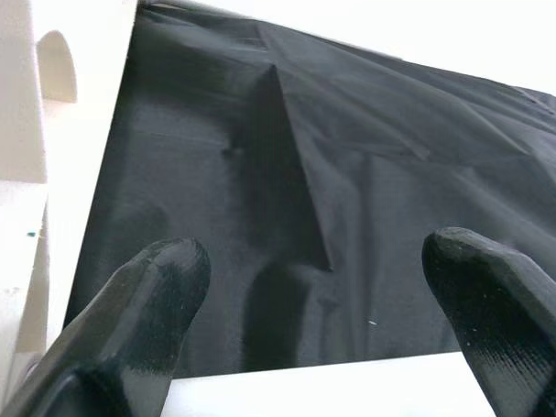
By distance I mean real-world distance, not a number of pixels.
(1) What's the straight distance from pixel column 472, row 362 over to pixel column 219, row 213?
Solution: about 19.8 centimetres
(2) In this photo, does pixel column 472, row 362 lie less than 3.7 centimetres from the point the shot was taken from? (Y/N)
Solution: N
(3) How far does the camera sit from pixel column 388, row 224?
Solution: about 28.9 centimetres
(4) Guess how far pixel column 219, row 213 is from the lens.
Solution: about 25.9 centimetres
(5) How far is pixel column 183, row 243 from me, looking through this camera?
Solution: about 9.2 centimetres
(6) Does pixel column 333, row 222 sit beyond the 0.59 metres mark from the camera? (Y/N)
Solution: N
